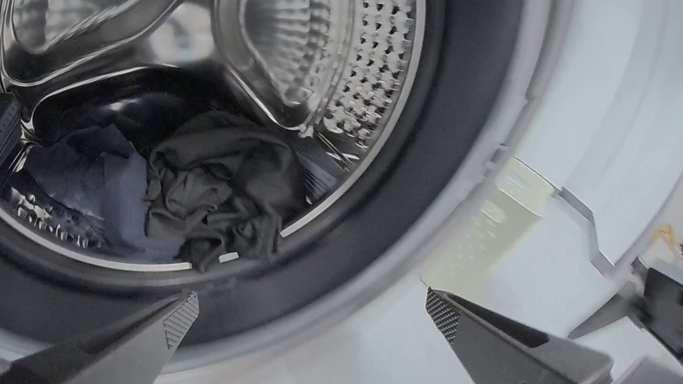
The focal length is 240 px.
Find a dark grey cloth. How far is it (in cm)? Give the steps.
Pixel: (224, 179)
Edges: (186, 242), (262, 127)
Size in the image = sqrt((262 - 186)**2 + (242 - 127)**2) = 138 px
Physical size ~ 13.2 cm
Depth = focal length * physical size / size in the image = 240 * 13.2 / 138 = 23.0 cm
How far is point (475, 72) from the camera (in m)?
0.11
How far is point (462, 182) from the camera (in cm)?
14.7
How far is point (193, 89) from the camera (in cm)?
29.7
